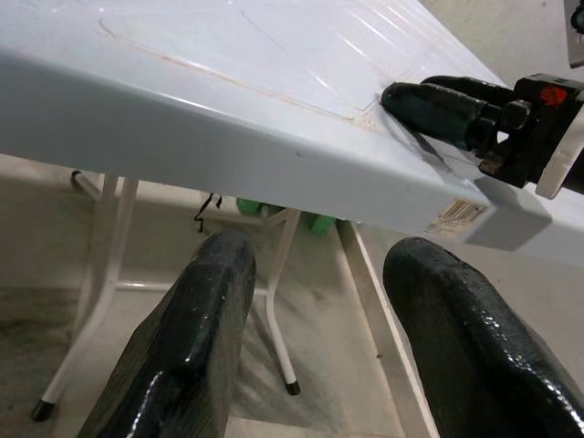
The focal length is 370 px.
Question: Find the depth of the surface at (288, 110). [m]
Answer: 0.176

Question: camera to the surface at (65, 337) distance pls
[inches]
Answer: 31.2

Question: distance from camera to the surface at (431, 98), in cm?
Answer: 23.3

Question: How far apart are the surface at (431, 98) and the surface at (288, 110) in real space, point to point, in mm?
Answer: 110

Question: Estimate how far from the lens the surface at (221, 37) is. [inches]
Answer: 7.7

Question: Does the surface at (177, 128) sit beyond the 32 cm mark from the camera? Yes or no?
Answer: no

